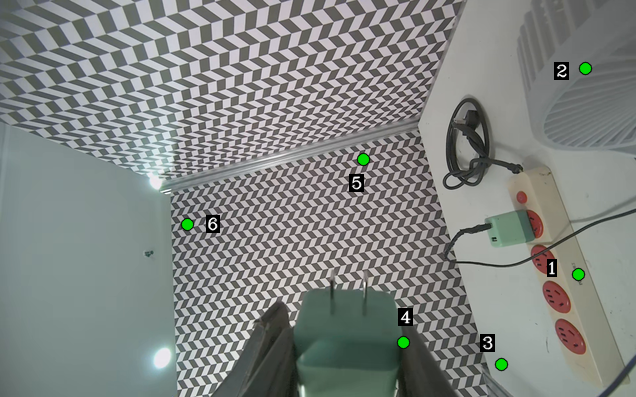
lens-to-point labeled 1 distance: 0.256 m
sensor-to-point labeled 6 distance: 0.763 m
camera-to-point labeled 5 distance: 0.726 m
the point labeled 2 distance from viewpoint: 0.111 m
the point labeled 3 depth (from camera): 0.474 m
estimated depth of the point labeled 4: 0.069 m
